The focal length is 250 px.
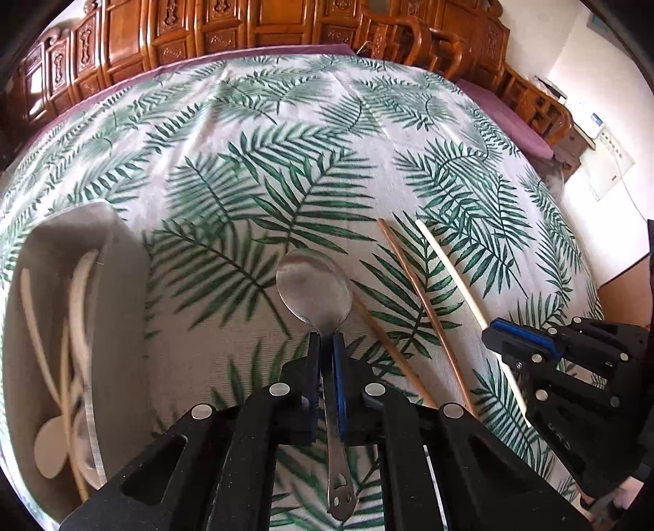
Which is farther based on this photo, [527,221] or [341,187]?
[527,221]

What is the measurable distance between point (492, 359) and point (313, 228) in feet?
0.530

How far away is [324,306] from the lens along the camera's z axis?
14.0 centimetres

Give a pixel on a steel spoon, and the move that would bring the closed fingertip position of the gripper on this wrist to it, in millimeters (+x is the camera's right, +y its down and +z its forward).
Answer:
[313, 286], offset (-7, -30, 14)

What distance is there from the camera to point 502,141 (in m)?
0.308

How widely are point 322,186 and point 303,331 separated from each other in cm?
11.3

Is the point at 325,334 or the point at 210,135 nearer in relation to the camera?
the point at 325,334

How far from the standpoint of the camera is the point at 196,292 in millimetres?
141

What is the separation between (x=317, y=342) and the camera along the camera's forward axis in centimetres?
11.2

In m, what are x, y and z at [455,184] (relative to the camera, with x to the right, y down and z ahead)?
(0.131, -0.094, 0.218)

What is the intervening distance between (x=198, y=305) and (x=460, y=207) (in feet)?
0.749

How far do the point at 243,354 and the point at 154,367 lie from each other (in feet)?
0.194

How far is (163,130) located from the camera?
208 mm

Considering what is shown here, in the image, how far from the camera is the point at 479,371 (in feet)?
0.466

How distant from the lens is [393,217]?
0.185 metres

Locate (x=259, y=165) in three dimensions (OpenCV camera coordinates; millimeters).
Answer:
(-57, -95, 192)

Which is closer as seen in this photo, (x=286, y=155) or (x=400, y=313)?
(x=400, y=313)

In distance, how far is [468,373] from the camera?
5.55 inches

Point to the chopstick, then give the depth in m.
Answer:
(446, 264), 0.172 m

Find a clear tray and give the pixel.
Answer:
(119, 294)
